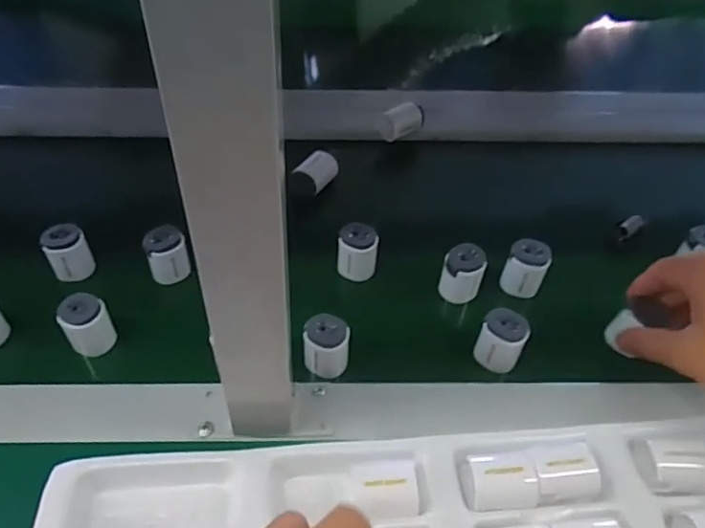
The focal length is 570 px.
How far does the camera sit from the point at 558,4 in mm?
1036

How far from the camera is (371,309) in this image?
0.489 m

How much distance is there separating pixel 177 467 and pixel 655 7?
1065mm

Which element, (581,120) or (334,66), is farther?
(334,66)

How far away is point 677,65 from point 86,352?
1.080 metres

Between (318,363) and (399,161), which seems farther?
(399,161)

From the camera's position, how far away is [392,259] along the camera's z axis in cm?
50.1

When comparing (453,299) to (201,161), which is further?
(453,299)

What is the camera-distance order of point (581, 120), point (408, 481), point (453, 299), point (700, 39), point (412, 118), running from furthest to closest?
point (700, 39) > point (581, 120) > point (412, 118) > point (453, 299) > point (408, 481)

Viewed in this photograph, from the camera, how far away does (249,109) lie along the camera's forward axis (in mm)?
220

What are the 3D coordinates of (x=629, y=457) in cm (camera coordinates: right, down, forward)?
(16.7, 11.7, 34.7)

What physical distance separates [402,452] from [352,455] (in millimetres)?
30

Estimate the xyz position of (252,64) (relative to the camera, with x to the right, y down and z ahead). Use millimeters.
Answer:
(-38, -75, 210)

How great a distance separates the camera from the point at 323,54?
3.446 ft

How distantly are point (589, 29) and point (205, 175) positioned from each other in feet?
3.423

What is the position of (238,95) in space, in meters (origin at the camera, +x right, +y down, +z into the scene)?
(-0.043, -0.064, 0.211)

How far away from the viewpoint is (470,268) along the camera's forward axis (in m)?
0.432

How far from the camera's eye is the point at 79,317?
38.5 cm

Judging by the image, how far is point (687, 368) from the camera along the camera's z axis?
358 millimetres

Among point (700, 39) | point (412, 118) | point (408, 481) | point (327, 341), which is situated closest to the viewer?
point (408, 481)

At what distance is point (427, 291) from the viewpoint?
1.627ft

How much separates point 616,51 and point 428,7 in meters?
0.367

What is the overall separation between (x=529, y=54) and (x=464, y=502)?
3.226ft
